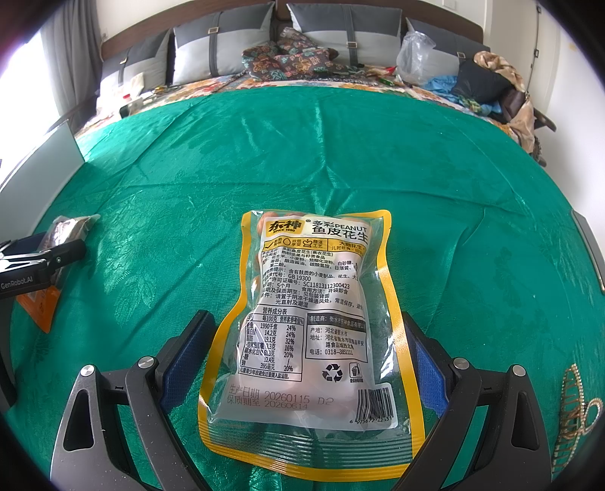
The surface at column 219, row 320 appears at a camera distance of 119 mm.
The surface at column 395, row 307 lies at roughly 100 mm from the camera.
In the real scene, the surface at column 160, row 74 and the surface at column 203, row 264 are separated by 1436 mm, point to point.
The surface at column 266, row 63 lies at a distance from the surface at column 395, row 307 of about 982 mm.
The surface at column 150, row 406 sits 46 mm from the camera.
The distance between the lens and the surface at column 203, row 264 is 141 mm.
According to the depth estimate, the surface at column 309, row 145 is 229 mm from the camera.
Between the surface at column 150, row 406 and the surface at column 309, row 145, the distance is 246 mm.
